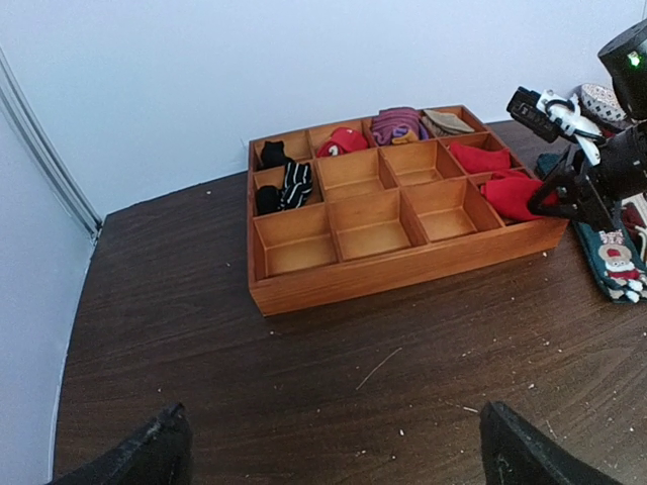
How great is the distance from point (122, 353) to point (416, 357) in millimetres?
312

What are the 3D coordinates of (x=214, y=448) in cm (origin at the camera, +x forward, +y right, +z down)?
(24.9, -10.2, 17.0)

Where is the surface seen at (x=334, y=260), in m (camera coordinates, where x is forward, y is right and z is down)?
(0.363, 0.001, 0.009)

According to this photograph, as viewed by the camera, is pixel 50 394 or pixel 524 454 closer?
pixel 524 454

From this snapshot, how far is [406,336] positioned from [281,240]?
0.18 meters

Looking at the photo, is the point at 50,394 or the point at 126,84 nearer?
the point at 50,394

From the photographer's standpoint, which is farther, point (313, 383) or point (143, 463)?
point (313, 383)

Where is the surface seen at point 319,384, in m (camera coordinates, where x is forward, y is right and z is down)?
(0.282, -0.011, 0.116)

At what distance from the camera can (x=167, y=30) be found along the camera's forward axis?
13.50 inches

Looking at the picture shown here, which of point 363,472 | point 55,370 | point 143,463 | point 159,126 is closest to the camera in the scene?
point 143,463

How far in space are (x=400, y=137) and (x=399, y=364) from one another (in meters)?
0.30

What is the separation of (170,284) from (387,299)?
255 millimetres

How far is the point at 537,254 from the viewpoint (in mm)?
340

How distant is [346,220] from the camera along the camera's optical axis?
382 mm

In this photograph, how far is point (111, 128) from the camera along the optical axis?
41.7 cm

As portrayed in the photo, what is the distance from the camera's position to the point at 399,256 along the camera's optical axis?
0.31 meters

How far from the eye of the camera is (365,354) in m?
0.29

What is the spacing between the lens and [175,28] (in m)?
0.34

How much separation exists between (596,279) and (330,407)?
30.9 cm

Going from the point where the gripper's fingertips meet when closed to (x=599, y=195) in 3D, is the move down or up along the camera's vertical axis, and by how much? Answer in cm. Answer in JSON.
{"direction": "up", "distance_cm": 10.0}

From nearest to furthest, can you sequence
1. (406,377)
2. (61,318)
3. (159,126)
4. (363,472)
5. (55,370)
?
(363,472) < (406,377) < (55,370) < (61,318) < (159,126)

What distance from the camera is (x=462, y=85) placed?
50.0cm

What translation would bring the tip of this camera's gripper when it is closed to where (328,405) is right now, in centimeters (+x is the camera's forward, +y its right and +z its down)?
(17.4, -0.5, 7.8)

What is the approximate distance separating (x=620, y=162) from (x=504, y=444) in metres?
0.27

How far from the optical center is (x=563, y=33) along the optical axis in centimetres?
44.1

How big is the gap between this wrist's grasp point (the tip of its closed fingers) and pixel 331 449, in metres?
0.18

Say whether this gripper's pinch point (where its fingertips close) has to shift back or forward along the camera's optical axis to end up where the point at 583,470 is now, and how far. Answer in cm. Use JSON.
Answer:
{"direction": "back", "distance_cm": 4.4}
